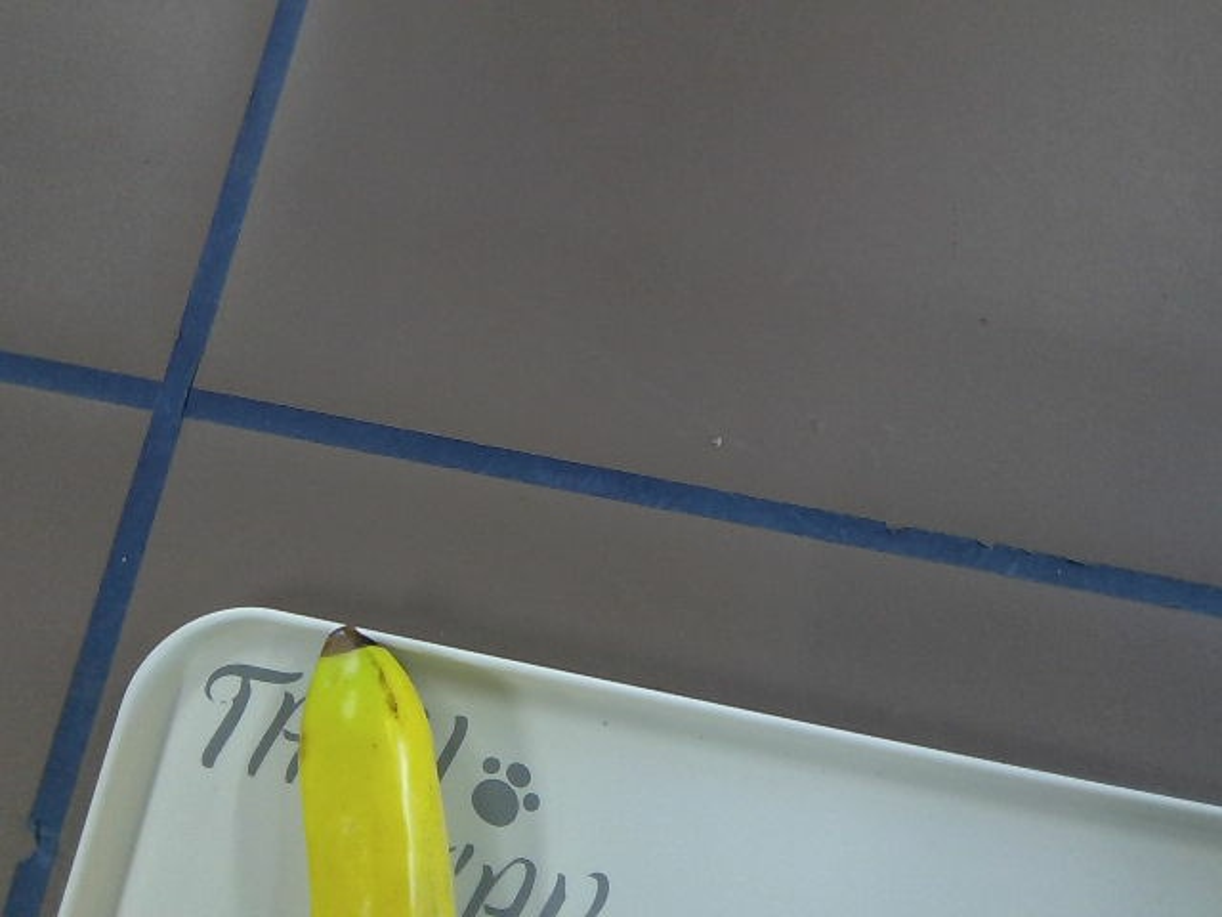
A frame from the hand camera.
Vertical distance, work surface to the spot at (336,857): 38 mm
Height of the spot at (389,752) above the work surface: 40 mm
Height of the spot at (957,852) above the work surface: 0 mm
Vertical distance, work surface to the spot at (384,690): 35 mm
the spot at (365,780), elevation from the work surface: 39 mm
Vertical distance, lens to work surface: 283 mm
